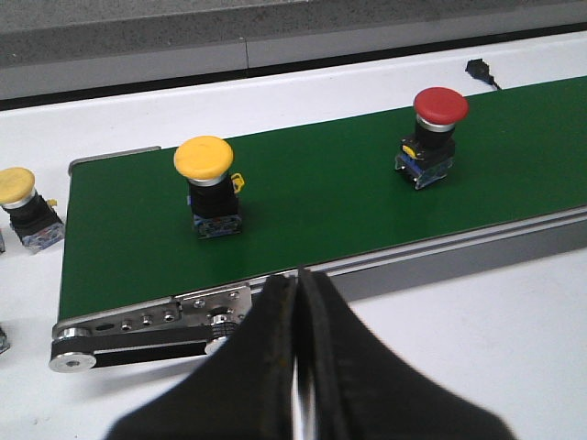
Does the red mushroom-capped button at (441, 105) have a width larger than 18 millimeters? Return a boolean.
True
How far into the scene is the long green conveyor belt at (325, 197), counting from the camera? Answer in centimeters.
Approximately 37.0 centimeters
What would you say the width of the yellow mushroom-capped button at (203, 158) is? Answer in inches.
Approximately 1.5 inches
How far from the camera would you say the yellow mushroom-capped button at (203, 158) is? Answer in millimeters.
Approximately 286 millimeters
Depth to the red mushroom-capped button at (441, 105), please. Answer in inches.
Approximately 12.8 inches
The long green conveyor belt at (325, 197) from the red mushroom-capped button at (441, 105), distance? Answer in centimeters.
Approximately 11.3 centimeters
